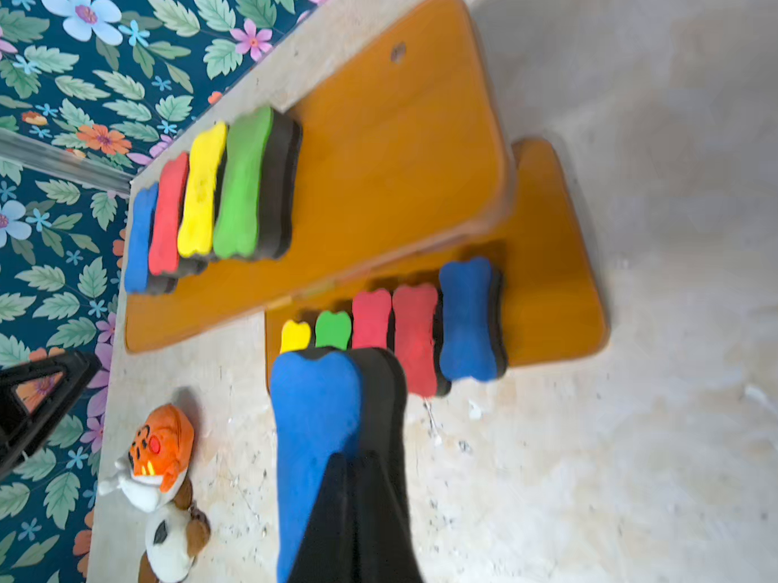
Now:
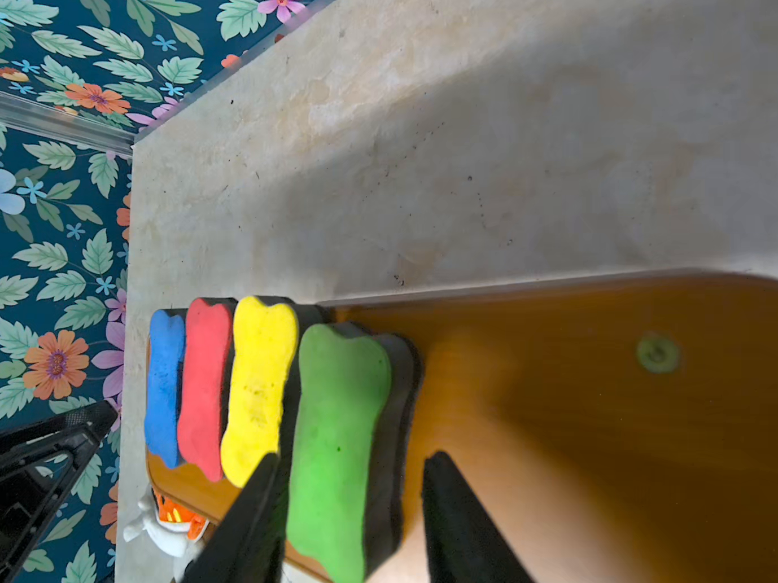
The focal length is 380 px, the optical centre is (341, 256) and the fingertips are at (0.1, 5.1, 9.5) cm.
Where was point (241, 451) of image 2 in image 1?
[192, 227]
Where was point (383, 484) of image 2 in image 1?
[274, 193]
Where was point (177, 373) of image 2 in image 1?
[150, 219]
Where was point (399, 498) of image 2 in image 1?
[289, 213]
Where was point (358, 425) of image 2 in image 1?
[255, 149]
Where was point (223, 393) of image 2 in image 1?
[180, 205]
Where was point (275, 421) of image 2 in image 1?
[211, 191]
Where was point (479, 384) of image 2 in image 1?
[325, 120]
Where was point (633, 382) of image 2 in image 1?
[390, 71]
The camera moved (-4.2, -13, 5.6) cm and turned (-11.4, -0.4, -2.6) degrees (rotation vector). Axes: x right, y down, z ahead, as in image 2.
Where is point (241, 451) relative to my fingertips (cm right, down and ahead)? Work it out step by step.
In image 1: (192, 227)
Lens distortion: small
With the camera's turn undone = (192, 227) rotated by (11.4, 0.4, 2.6) degrees = (193, 142)
Disparity in y = 142 − 451 = -309 px
Pixels from centre = 142 − 256 = -114 px
Depth = (focal length × move down − pixels from centre × move ahead) / disparity = (380 × (-13) − (-114) × 5.6) / (-309) = (-4940 − (-638.4)) / (-309) = -4301.6 / (-309) = 13.9 cm
Right of the camera ≈ -3.7 cm
Down from the camera ≈ 6.7 cm
From the fingertips = (right, down, depth) − fingertips = (-3.7, 6.7, 13.9) − (0.1, 5.1, 9.5) = (-3.8, 1.6, 4.4) cm
Between the fingers? no
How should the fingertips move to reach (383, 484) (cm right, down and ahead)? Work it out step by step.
In image 1: (274, 193)
Lens distortion: small
With the camera's turn undone = (274, 193) rotated by (11.4, 0.4, 2.6) degrees = (278, 109)
Disparity in y = 109 − 484 = -375 px
Pixels from centre = 109 − 256 = -147 px
Depth = (focal length × move down − pixels from centre × move ahead) / disparity = (380 × (-13) − (-147) × 5.6) / (-375) = (-4940 − (-823.2)) / (-375) = -4116.8 / (-375) = 11.0 cm
Right of the camera ≈ 1.2 cm
Down from the camera ≈ 6.2 cm
From the fingertips = (right, down, depth) − fingertips = (1.2, 6.2, 11.0) − (0.1, 5.1, 9.5) = (1.1, 1.1, 1.5) cm
Between the fingers? maybe
